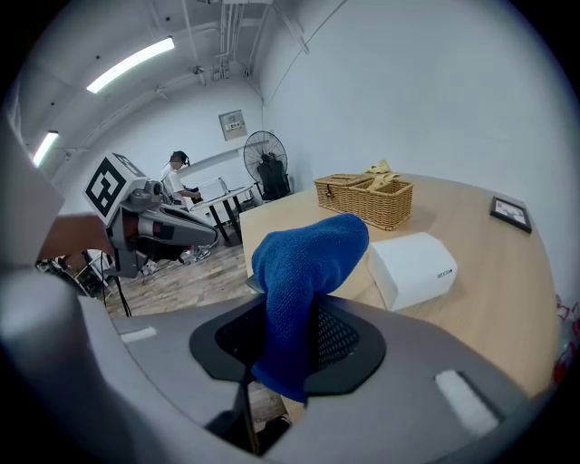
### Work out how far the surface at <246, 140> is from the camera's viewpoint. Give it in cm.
255.5 cm

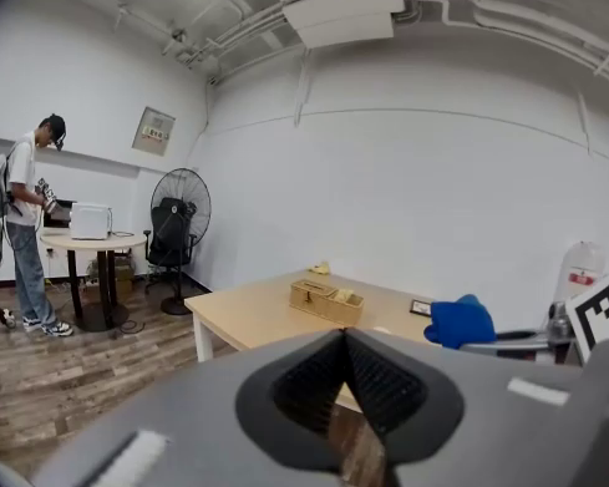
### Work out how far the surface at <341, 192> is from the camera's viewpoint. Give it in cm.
142.5 cm

